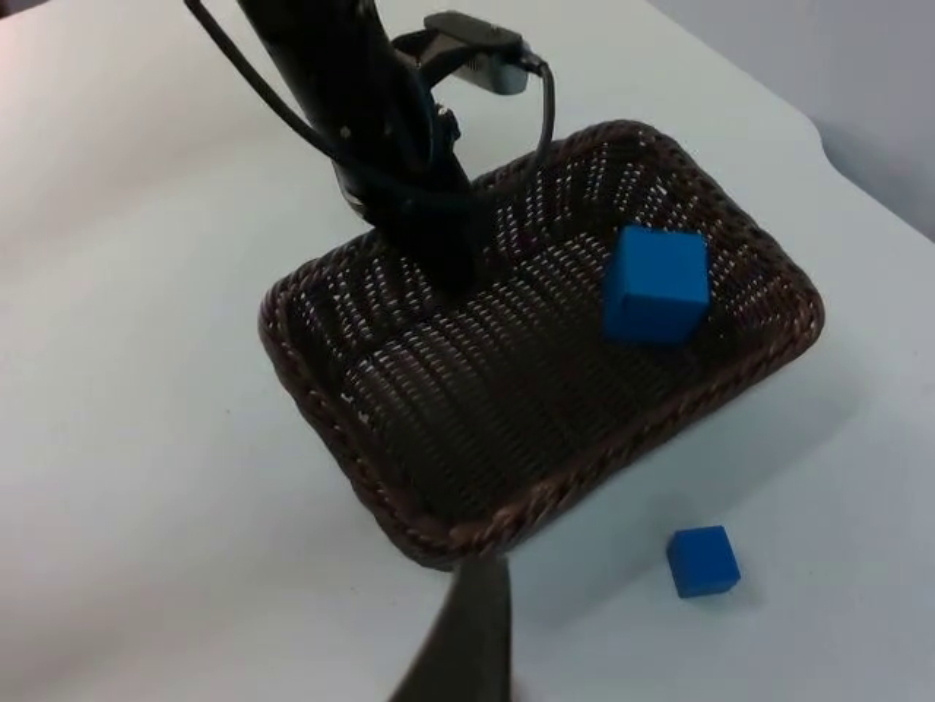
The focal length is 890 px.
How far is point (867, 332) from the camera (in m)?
0.604
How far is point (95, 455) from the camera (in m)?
0.526
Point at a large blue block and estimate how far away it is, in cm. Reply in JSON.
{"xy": [656, 282], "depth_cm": 52.9}
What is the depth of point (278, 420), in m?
0.545
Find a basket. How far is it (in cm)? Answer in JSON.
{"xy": [440, 540], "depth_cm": 43.8}
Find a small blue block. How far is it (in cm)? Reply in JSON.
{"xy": [701, 559], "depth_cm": 48.0}
